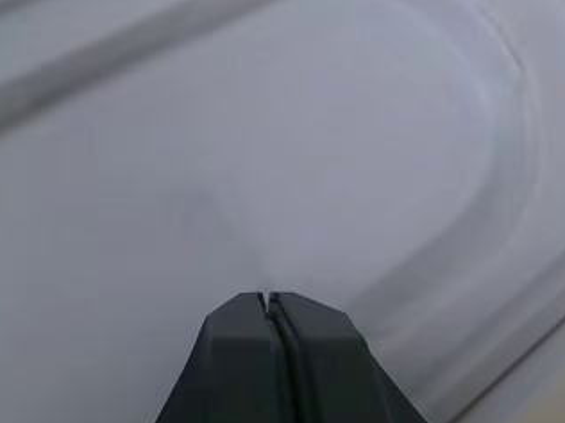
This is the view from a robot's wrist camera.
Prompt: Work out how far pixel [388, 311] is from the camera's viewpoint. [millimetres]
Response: Approx. 113 millimetres.

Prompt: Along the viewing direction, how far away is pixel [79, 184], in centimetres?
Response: Approx. 9.8 centimetres.

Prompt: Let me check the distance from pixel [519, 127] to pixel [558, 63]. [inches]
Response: Approx. 0.7 inches.

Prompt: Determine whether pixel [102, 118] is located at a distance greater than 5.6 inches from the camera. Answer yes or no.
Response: No.

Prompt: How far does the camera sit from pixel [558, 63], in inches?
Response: Approx. 5.5 inches.

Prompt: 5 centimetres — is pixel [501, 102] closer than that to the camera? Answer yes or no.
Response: No.

